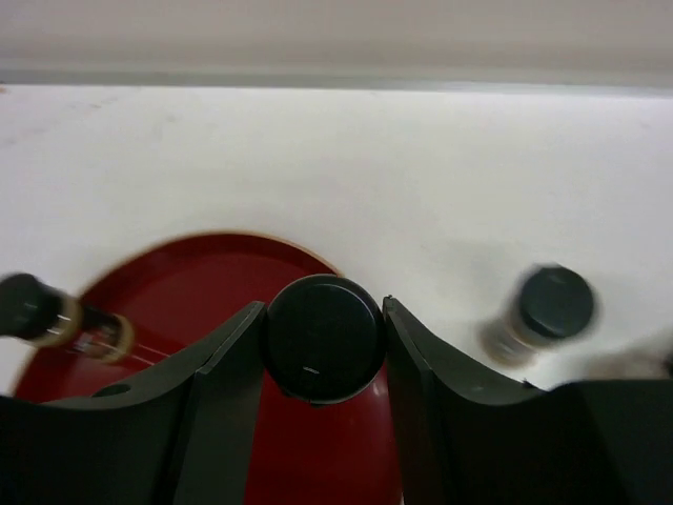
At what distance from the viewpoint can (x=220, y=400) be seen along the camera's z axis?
0.295ft

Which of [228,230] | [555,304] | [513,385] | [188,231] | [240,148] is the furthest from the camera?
[240,148]

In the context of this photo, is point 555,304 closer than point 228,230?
Yes

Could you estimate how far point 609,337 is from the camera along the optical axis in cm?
29.9

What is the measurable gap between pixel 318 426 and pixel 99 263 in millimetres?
249

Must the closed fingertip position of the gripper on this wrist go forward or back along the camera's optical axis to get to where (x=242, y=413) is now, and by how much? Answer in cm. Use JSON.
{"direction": "back", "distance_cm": 4.0}

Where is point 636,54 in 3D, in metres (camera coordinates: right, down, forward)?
(0.270, -0.183, 0.371)

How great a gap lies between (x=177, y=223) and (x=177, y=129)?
11.4 cm

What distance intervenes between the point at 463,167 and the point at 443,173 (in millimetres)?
19

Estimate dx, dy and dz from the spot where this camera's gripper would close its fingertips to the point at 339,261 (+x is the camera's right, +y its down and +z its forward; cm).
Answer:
(0.6, -1.5, 20.0)

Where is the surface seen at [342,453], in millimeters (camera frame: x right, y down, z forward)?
(3, 138, 288)

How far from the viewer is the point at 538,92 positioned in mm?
395

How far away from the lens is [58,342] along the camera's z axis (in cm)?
27.3

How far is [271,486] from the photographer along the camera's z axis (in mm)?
285

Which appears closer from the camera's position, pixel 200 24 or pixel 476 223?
pixel 476 223

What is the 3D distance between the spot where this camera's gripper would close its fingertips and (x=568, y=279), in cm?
14.3

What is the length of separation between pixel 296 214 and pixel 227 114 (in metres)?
0.148

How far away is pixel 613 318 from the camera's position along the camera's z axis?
304 millimetres

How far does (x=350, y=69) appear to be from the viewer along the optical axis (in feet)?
1.420

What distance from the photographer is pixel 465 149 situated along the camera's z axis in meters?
0.379

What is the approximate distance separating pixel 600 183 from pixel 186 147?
0.389 meters

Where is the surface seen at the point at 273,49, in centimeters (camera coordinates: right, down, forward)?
(-6.8, -21.7, 43.3)

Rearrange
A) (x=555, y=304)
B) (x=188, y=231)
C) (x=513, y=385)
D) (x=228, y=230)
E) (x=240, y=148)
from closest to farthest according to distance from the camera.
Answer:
(x=513, y=385)
(x=555, y=304)
(x=228, y=230)
(x=188, y=231)
(x=240, y=148)

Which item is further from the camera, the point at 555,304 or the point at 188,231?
the point at 188,231

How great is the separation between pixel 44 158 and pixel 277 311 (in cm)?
44.4

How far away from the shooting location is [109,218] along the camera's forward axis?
15.64 inches

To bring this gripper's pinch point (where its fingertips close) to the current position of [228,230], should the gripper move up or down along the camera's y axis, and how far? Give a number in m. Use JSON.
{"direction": "up", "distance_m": 0.040}
